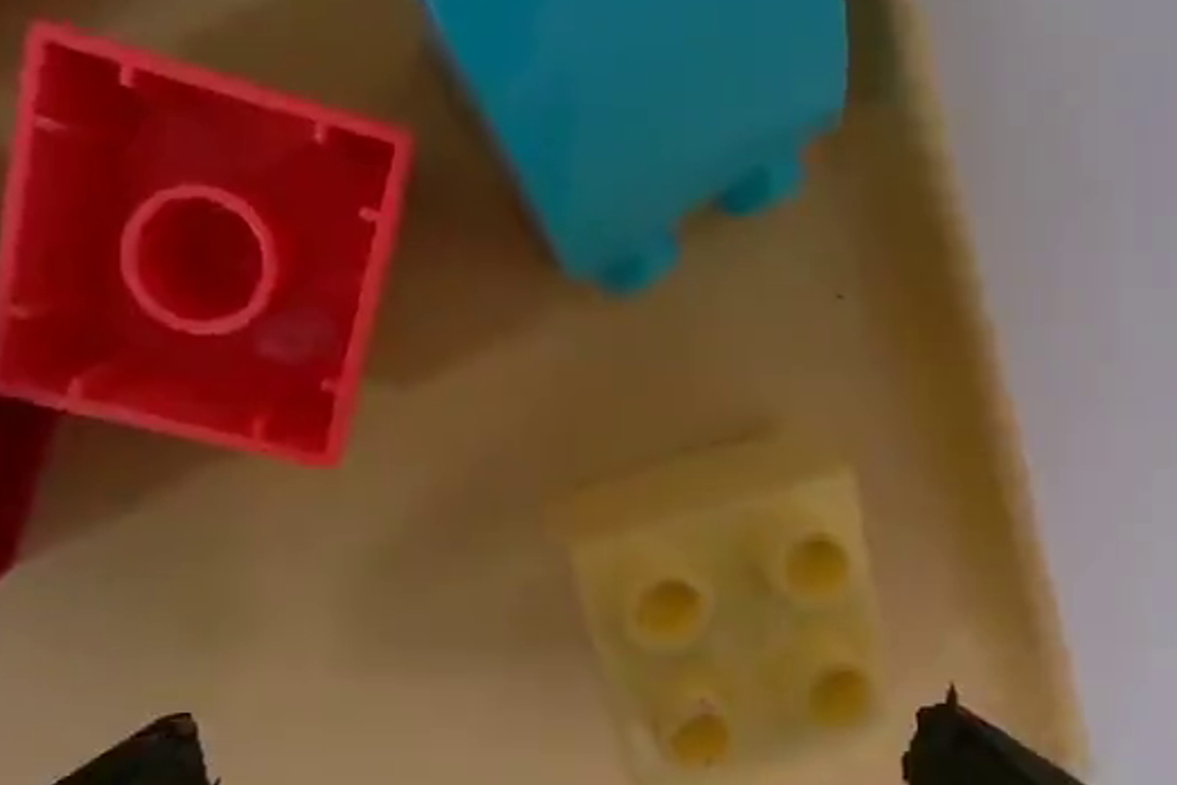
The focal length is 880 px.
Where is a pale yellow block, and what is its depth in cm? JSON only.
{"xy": [733, 623], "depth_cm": 9.9}
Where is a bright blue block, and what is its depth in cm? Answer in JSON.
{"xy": [639, 64], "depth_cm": 7.4}
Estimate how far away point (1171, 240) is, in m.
0.117
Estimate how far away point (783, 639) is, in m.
0.100
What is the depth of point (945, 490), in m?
0.118
